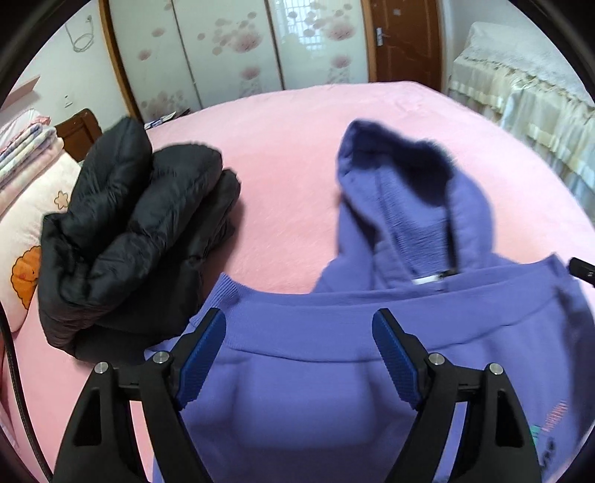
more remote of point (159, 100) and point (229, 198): Point (159, 100).
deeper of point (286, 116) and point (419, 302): Point (286, 116).
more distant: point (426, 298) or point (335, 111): Point (335, 111).
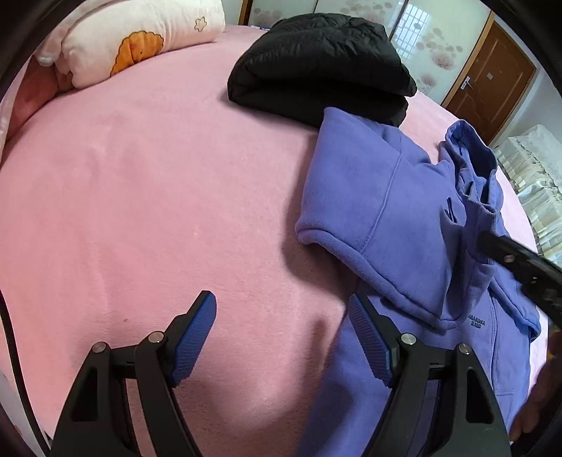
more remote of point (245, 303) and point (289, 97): Point (289, 97).
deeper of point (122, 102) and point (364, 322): Point (122, 102).
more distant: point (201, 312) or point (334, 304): Point (334, 304).
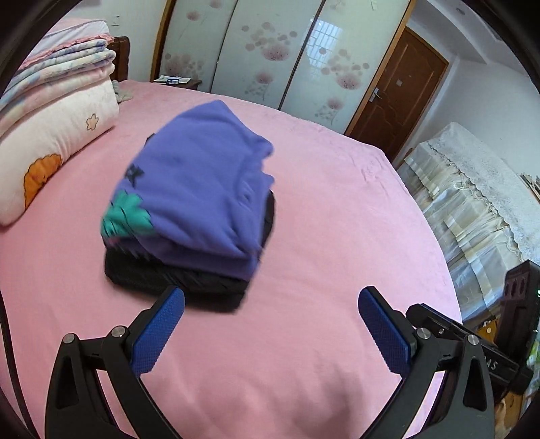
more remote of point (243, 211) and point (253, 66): Point (253, 66).
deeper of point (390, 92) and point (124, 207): Point (390, 92).
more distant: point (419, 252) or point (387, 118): Point (387, 118).
